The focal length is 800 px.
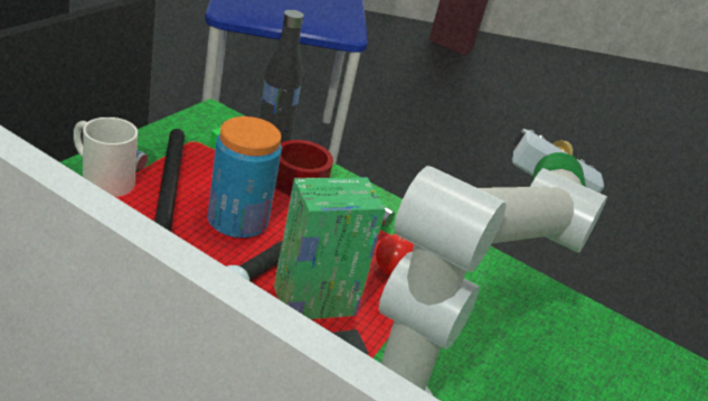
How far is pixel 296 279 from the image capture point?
97.2 centimetres

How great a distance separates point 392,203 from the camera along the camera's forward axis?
4.217 ft

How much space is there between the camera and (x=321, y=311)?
3.344ft

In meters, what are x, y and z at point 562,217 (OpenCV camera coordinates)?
(0.223, 0.019, 0.865)

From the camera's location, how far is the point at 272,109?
1.30 m

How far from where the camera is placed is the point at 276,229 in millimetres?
1164

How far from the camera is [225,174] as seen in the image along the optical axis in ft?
3.51

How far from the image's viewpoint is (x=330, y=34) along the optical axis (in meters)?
2.17

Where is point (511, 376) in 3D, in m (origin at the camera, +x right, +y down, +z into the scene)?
(0.199, 0.222, 1.013)

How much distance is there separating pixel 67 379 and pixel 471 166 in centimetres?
227.5

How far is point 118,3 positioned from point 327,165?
48.4cm

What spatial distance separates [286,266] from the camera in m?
1.00

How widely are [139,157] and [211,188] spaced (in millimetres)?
163

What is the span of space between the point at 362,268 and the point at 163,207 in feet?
1.00

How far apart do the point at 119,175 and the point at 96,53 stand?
35.2 centimetres

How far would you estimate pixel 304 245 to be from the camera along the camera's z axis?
3.096ft

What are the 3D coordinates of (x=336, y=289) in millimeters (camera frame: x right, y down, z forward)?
(-22, 111, 1004)

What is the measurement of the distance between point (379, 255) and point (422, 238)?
392 millimetres
